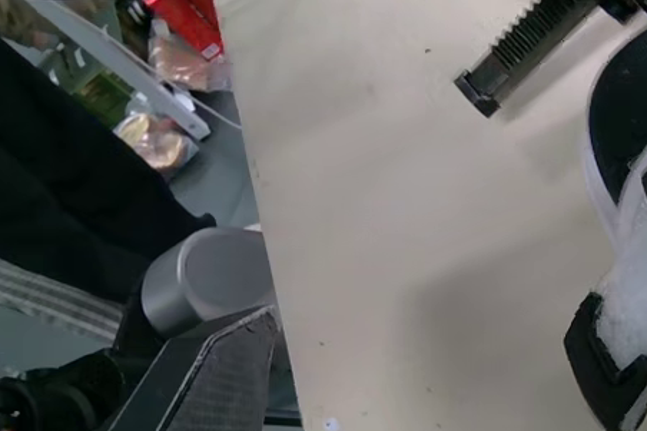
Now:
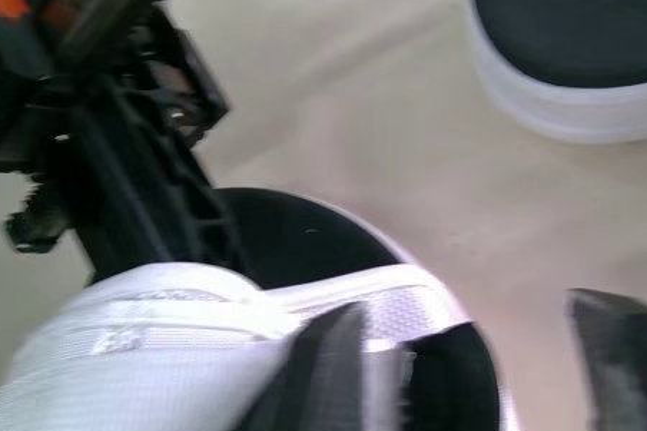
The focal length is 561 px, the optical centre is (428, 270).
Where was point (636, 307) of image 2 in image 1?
on the gripper
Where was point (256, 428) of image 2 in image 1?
on the gripper
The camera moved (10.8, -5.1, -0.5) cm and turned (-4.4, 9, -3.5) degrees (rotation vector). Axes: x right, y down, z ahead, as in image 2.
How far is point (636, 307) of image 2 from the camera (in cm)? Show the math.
Match in image 1: it moves with the camera, so can't triangulate
Depth ≈ 8.7 cm
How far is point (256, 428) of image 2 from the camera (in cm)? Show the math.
Match in image 1: it moves with the camera, so can't triangulate
Depth ≈ 7.0 cm
